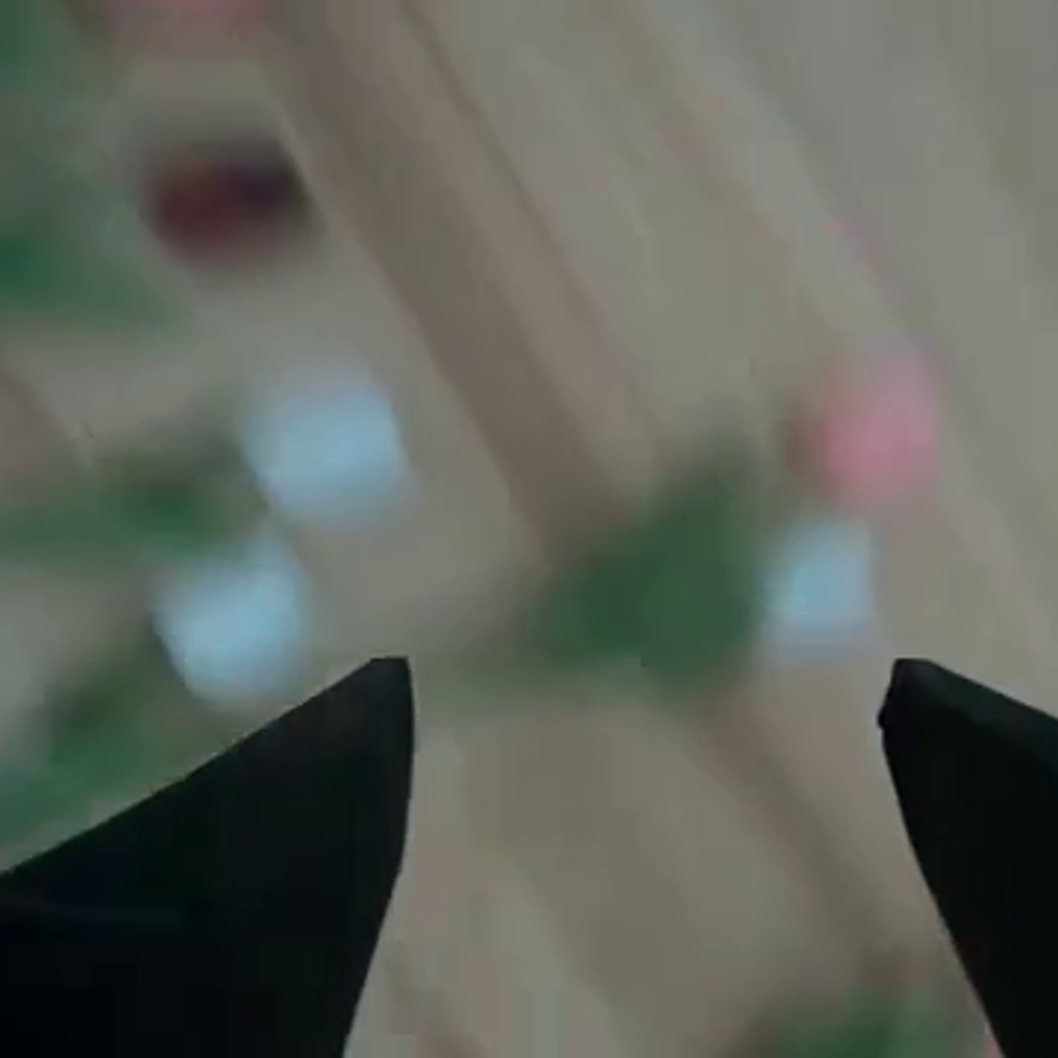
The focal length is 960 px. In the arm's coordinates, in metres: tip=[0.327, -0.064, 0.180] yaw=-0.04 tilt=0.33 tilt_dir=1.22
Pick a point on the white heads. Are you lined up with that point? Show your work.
White heads: pixel (330, 448)
Spot straight below the gripper: (542, 560)
Error right in the image ≈ -0.064 m
Error up in the image ≈ 0.034 m
Image right, in the arm's axes = (cos(yaw), sin(yaw)) = (cos(-0.04), sin(-0.04)) = (0.999, -0.040)
Image up, in the arm's axes = (-sin(yaw), cos(yaw)) = (0.040, 0.999)
Move = error right · image right + error up · image up = -0.064 · (0.999, -0.040) + 0.034 · (0.040, 0.999) = (-0.063, 0.037) m
New position = tip + move = (0.327, -0.064) + (-0.063, 0.037) = (0.264, -0.027) m
Distance to move = √((-0.063)² + 0.037²) = 0.073 m
Lined up (within 0.02 m)? 0.073 ≥ 0.02, so no
